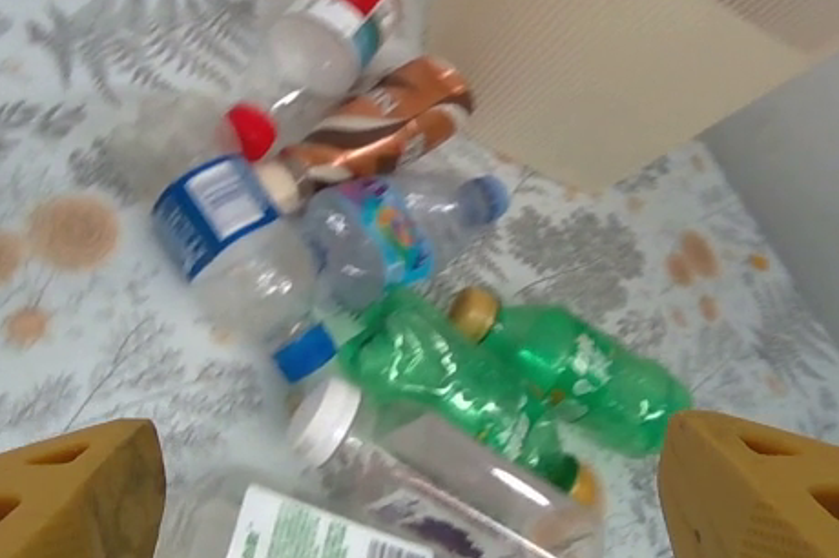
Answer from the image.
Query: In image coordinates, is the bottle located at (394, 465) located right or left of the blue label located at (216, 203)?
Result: right
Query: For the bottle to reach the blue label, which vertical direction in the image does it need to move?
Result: up
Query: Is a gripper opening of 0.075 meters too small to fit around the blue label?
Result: no
